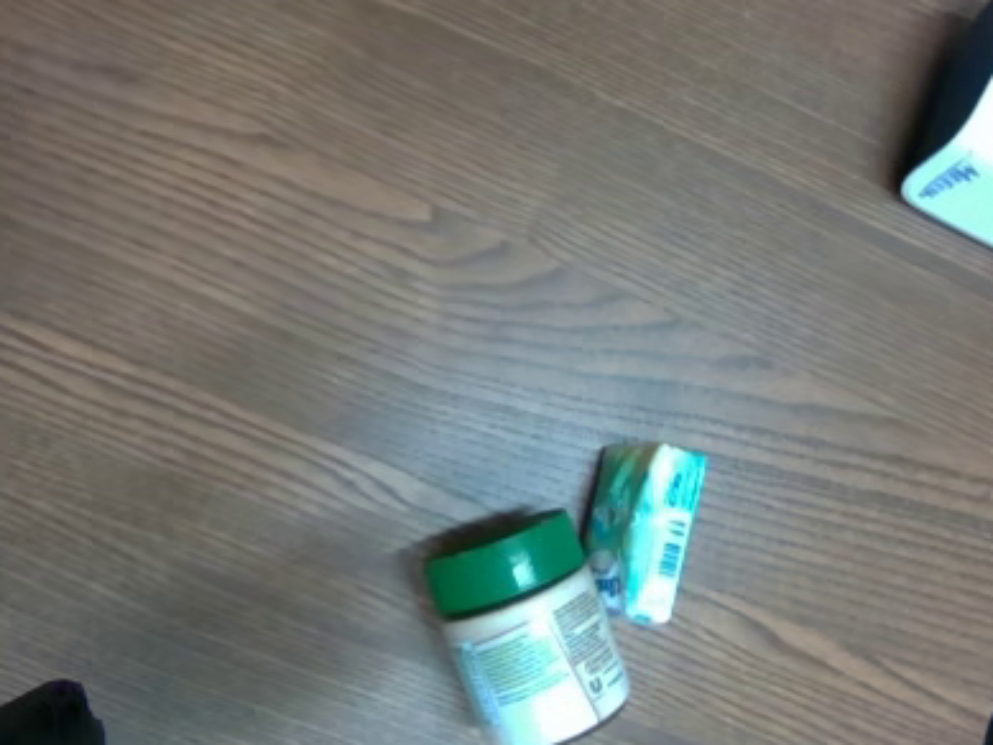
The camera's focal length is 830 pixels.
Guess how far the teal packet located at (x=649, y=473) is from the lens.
Relative to the camera, the teal packet located at (x=649, y=473) sits at a depth of 356 mm.
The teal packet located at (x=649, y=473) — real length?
In real life, the teal packet located at (x=649, y=473) is about 73 mm long.
